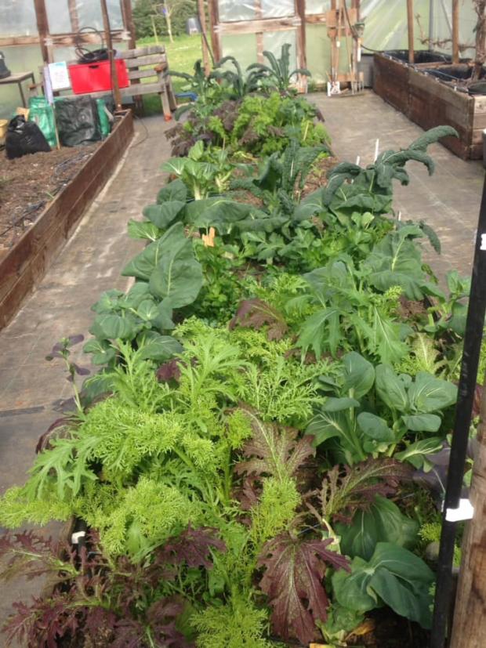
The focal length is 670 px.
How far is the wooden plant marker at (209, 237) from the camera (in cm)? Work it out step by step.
Edge pixels: (211, 227), (211, 247)
True size across the line of sight ≈ 11.6 cm
Apparent size = 247 − 227 = 20 px
Depth = focal length × true size / apparent size = 670 × 11.6 / 20 = 388.6 cm
